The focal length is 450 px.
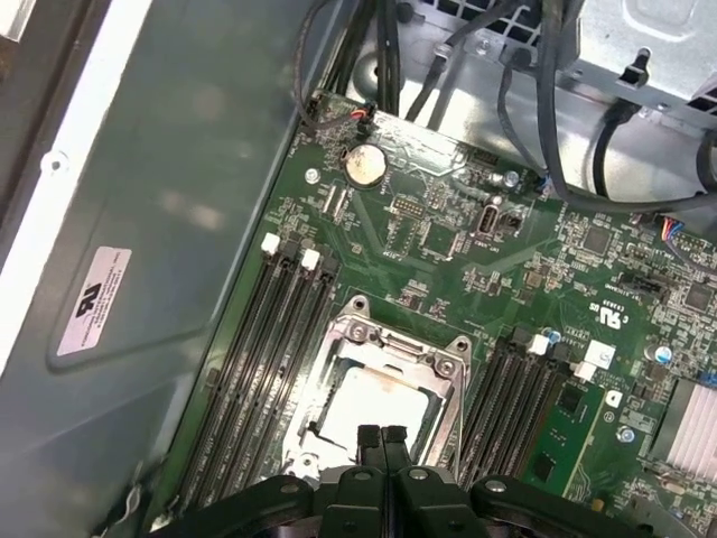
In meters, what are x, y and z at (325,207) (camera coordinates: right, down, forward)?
(-0.015, -0.034, 0.226)

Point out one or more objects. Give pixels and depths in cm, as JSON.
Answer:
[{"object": "silvery cpu cover", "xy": [392, 339], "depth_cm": 21.8}]

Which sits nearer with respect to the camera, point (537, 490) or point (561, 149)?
point (537, 490)

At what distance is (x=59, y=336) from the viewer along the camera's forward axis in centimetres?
10.9

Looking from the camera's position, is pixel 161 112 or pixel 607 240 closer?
pixel 161 112

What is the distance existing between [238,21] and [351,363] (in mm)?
154

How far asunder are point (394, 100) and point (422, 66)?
0.027 m

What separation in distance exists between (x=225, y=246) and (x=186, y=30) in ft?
0.372

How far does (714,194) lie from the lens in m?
0.206

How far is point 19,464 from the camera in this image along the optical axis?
0.370ft

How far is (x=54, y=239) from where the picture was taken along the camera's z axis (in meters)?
0.079

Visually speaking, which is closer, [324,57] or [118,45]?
[118,45]

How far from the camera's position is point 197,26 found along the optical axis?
0.101 metres

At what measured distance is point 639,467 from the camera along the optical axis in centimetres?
22.0

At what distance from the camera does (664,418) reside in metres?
0.218

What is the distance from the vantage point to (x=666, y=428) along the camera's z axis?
217mm

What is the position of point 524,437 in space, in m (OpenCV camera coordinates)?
(0.084, 0.081, 0.219)

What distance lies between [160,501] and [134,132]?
0.656 ft
